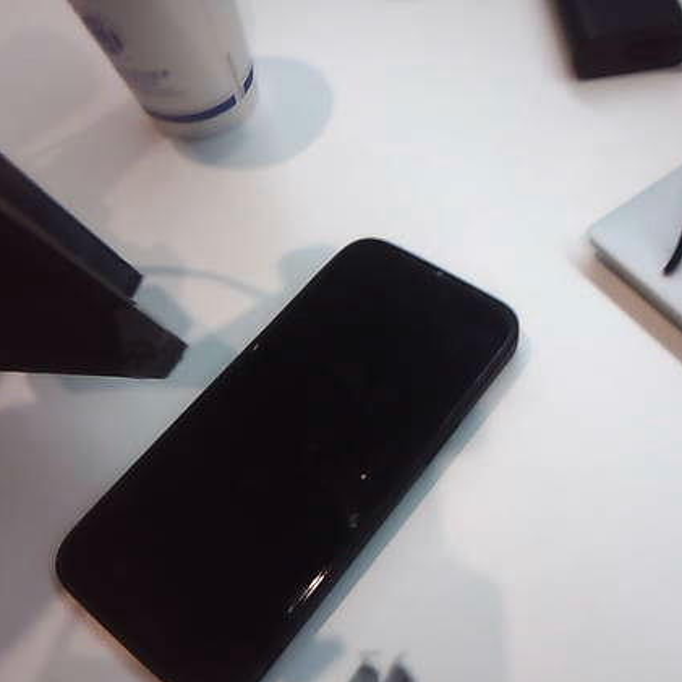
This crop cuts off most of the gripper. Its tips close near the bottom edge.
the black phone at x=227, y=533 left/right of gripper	Left
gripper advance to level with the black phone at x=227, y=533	11.2 centimetres
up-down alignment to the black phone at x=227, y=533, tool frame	Down 8.1 centimetres
